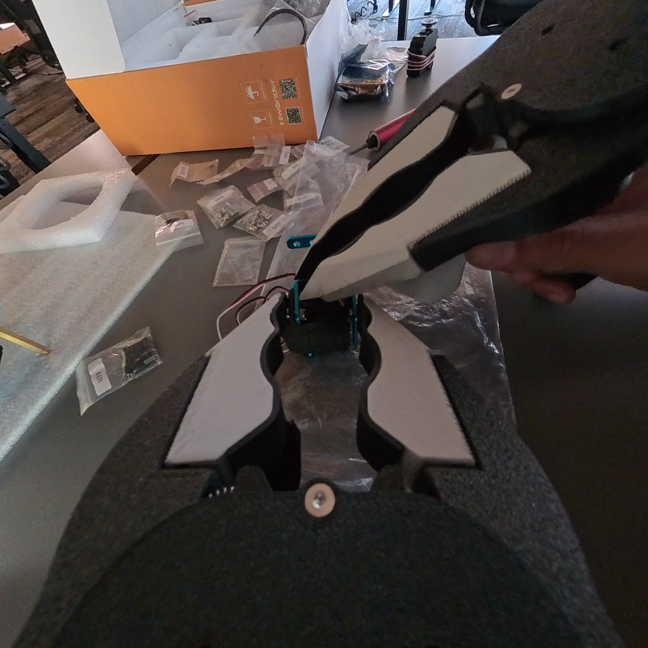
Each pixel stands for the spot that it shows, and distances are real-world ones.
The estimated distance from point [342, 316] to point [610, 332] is 17.1 cm.
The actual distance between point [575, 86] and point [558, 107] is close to 0.7 cm.
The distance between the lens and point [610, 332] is 17.0 cm.
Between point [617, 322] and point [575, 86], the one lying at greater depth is point [617, 322].
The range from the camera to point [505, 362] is 16.9 cm.
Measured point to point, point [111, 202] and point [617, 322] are 45.6 cm apart.
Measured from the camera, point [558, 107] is 7.8 cm away.
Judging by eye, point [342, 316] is 14.6 cm from the camera.
